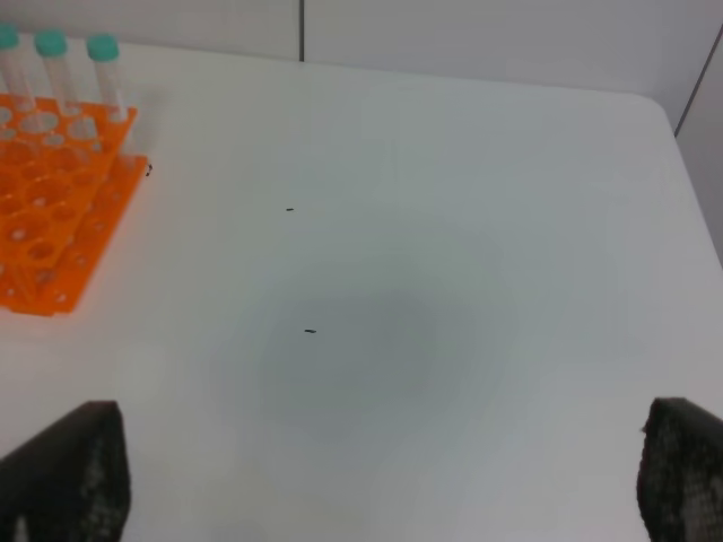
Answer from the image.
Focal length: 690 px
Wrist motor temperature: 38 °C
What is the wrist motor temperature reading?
38 °C

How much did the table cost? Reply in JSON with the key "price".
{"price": "can't tell from the photo"}

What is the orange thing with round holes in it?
A test tube rack

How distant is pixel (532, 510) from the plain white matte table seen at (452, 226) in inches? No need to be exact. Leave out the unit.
9

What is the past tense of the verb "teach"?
The past tense of "teach" is "taught".

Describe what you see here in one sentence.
A mostly empty white table with an orange rack holding clear tubes with teal caps at the left, and dark gripper fingers at the bottom corners.

